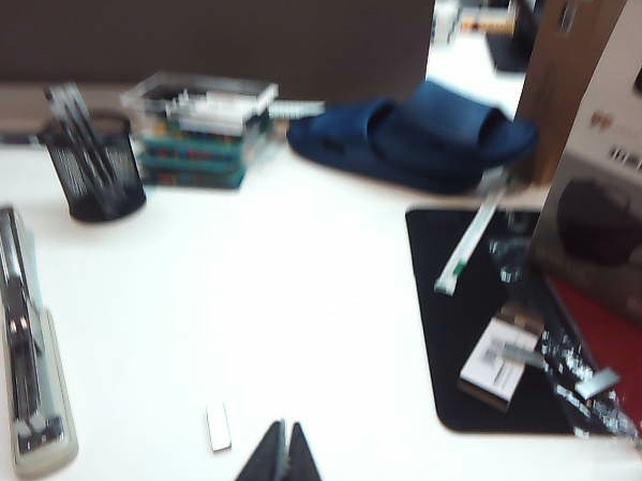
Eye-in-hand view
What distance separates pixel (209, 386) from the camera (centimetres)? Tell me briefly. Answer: The camera is 37.5 centimetres from pixel (209, 386).
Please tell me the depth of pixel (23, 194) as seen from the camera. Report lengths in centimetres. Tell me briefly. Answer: It's roughly 59.3 centimetres from the lens.
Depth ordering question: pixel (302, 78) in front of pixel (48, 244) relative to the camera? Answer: no
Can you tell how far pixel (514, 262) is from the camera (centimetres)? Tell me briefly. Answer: 48.0 centimetres.
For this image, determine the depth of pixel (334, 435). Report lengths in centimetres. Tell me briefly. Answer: That's 34.1 centimetres.
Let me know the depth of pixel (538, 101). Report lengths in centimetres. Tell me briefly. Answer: The camera is 57.0 centimetres from pixel (538, 101).
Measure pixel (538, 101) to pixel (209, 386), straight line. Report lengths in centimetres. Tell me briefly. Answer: Estimated: 47.9 centimetres.
